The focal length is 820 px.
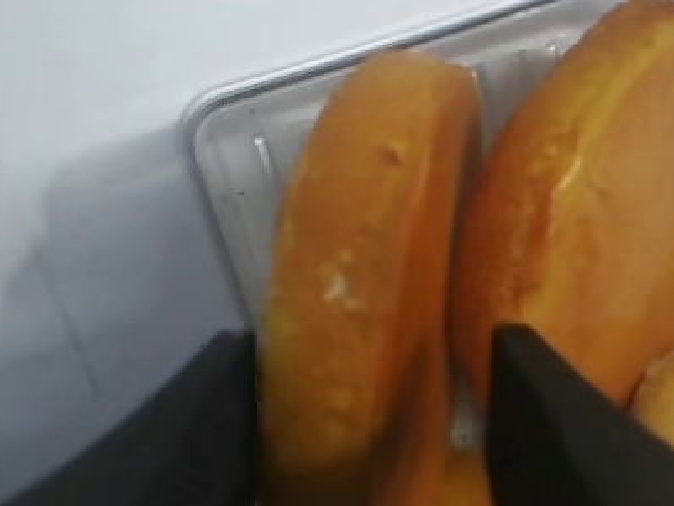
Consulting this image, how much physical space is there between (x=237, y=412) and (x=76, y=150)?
104 mm

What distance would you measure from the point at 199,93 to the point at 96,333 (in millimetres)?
61

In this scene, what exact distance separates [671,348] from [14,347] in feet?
0.494

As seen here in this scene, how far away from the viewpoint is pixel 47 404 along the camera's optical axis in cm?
19.8

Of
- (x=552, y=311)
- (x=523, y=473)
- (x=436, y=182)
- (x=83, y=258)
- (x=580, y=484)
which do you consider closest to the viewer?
(x=580, y=484)

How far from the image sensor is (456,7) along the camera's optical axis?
0.640ft

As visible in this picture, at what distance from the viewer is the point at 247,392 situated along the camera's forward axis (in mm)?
109

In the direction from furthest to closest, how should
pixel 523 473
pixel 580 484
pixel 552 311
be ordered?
1. pixel 552 311
2. pixel 523 473
3. pixel 580 484

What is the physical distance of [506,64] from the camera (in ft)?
0.650

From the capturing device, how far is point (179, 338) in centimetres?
20.0

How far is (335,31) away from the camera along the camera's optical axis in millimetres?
191

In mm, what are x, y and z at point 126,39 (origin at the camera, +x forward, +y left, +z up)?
(183, 46, 47)

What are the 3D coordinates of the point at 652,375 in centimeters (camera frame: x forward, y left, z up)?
(18.1, -7.0, -2.7)

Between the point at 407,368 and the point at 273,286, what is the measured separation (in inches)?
0.97

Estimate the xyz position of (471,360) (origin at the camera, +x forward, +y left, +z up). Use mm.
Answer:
(149, -24, -19)

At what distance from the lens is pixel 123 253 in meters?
0.193

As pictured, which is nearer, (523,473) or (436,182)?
(523,473)

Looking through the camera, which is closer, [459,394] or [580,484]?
[580,484]

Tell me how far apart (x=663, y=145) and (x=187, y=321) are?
0.374 ft

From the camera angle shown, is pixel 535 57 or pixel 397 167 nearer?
pixel 397 167

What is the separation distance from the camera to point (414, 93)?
4.71 inches

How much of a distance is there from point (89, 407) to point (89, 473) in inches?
4.97

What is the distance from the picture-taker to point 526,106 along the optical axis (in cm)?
14.5
